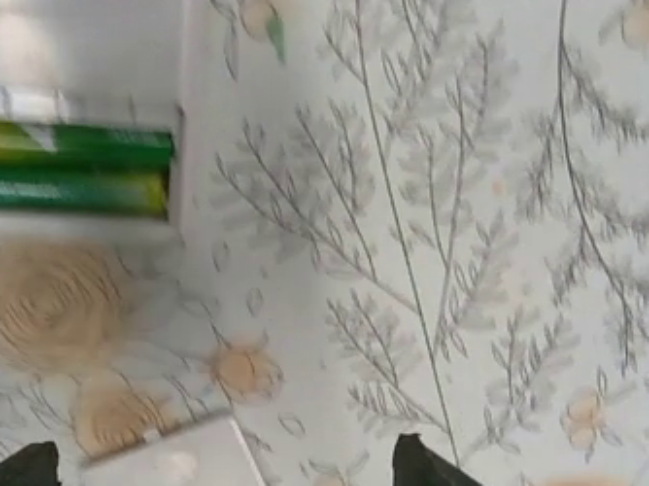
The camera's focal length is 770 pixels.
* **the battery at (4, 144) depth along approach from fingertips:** 0.060 meters
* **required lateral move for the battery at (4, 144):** left
